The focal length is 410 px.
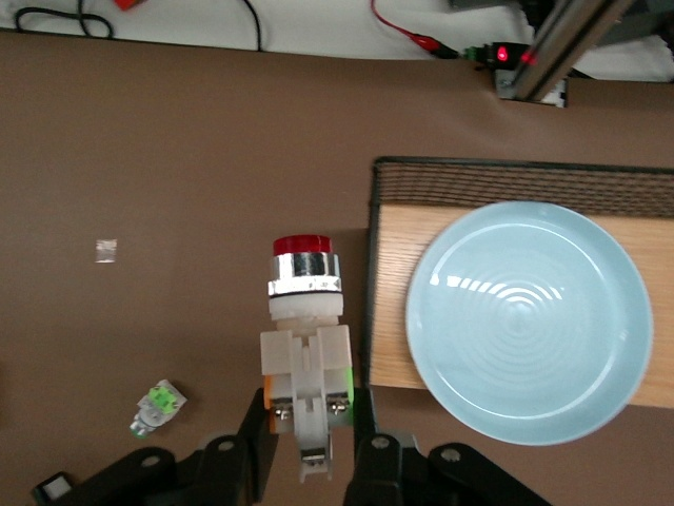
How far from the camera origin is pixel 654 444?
464 mm

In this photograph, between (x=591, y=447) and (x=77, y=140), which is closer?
(x=591, y=447)

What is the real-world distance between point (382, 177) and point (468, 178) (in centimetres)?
5.9

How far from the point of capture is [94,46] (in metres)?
0.548

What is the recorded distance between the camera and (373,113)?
1.703 ft

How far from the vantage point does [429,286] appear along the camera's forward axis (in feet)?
1.062

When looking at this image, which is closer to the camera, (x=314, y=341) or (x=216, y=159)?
(x=314, y=341)

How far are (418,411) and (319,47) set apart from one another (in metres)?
0.473

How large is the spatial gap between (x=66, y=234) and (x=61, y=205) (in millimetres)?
40

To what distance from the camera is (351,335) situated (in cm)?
49.2

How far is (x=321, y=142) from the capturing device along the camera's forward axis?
51.9 cm

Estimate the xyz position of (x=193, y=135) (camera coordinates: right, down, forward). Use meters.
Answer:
(-0.191, -0.159, 0.528)

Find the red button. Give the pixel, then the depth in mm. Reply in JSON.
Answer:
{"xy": [303, 286], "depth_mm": 143}

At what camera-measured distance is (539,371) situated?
0.318 m

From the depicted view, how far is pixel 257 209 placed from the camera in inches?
20.24

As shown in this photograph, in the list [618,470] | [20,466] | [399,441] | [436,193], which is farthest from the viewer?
[20,466]

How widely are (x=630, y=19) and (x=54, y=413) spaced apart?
0.836 m

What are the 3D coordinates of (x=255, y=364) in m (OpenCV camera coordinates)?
(-0.103, 0.129, 0.494)

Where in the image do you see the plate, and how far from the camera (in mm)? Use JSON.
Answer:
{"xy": [527, 317], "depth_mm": 324}
